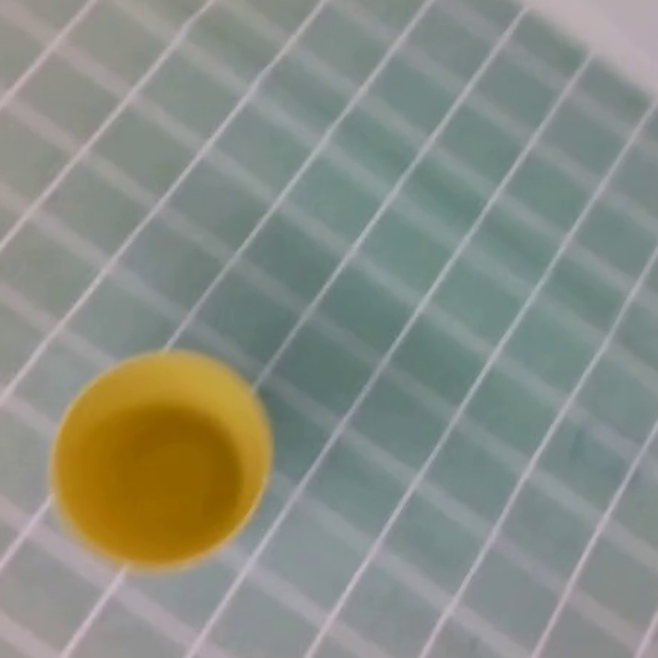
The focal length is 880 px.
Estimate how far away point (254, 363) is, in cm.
46.6
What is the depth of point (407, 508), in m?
0.463
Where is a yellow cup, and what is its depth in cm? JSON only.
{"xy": [163, 445], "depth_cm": 41.3}
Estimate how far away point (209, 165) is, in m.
0.487
